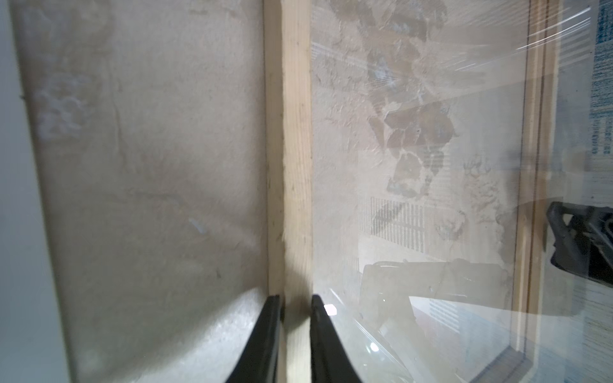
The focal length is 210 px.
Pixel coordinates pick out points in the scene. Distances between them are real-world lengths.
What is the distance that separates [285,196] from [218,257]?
0.041 metres

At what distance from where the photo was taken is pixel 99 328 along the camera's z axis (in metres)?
0.079

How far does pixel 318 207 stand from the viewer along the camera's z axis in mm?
122

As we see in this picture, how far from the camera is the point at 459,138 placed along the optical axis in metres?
0.189

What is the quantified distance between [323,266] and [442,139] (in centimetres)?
14.1

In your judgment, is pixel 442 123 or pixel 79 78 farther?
pixel 442 123

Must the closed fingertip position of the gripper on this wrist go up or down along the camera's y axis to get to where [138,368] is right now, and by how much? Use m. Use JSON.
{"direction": "down", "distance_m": 0.018}

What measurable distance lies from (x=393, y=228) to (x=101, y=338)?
0.162 meters

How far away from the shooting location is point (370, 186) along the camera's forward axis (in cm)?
14.0

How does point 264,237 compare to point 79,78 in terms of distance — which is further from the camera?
point 264,237

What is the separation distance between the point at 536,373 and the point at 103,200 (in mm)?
473

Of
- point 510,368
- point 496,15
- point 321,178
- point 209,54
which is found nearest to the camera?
point 209,54

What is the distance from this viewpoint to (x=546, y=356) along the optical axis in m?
0.282

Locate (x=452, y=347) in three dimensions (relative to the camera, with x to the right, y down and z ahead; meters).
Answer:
(0.147, 0.142, 0.200)

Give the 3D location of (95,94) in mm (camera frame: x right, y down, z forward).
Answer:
(-71, -30, 76)

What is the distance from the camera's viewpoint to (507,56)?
0.224 m

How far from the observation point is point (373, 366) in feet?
0.496

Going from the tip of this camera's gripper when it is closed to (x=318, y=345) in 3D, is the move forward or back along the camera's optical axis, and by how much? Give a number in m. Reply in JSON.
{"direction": "back", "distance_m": 0.027}

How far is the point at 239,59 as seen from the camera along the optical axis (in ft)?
0.319

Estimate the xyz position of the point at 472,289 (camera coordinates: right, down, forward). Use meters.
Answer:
(0.178, 0.098, 0.214)

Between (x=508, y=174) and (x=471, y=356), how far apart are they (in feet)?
0.610

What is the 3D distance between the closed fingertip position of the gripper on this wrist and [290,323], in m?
0.005

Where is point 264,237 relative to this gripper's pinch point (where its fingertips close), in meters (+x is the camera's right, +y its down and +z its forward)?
(-0.015, -0.027, 0.013)

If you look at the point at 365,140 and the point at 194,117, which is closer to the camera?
the point at 194,117

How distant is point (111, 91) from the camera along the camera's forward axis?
0.078 metres

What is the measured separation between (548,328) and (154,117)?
481mm

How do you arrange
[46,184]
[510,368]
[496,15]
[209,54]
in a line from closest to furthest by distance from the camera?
[46,184], [209,54], [496,15], [510,368]
